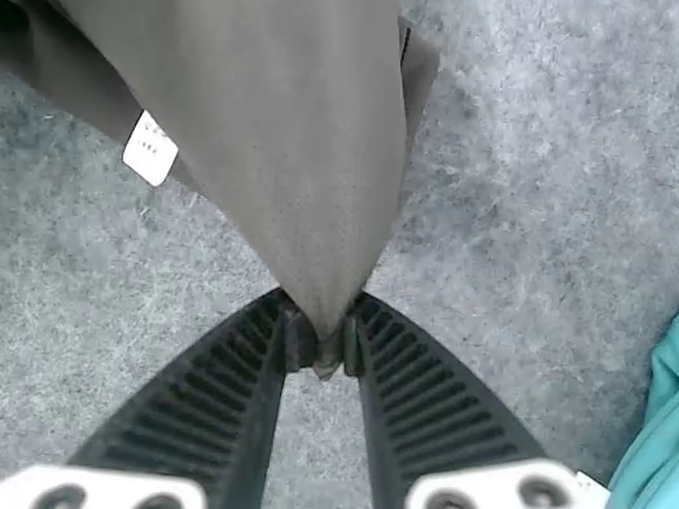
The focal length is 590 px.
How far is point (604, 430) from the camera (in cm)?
24.9
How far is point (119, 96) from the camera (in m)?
0.199
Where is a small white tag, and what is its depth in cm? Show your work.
Position in the image: (149, 156)
Endpoints: (130, 138), (172, 160)
Apparent size = √((172 − 130)² + (160 − 138)²) = 47 px
Actual size ≈ 1.6 cm
Distance from the camera = focal length × actual size / apparent size = 590 × 1.6 / 47 = 20.1 cm
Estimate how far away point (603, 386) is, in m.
0.245
